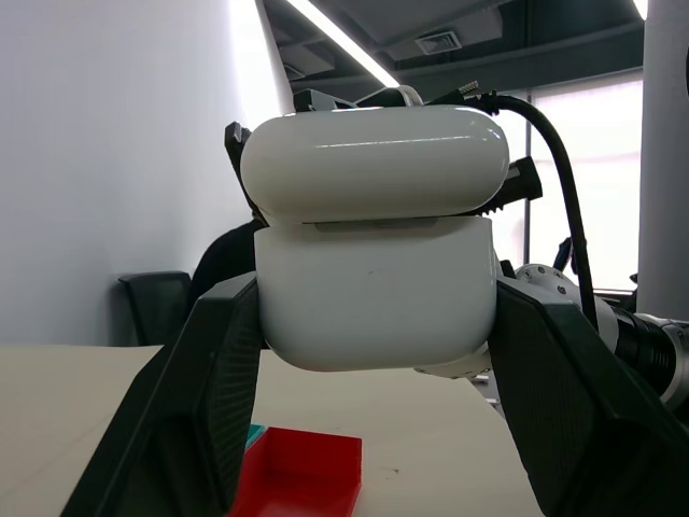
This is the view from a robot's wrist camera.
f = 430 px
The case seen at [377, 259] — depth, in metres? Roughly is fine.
0.09 metres
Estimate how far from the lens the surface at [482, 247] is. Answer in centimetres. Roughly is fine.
9 centimetres
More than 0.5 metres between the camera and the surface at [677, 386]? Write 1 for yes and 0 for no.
0
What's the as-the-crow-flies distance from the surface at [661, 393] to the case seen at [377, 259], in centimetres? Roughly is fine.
27 centimetres
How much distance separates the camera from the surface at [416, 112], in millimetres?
79 millimetres
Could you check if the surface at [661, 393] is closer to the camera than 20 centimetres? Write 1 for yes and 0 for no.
0
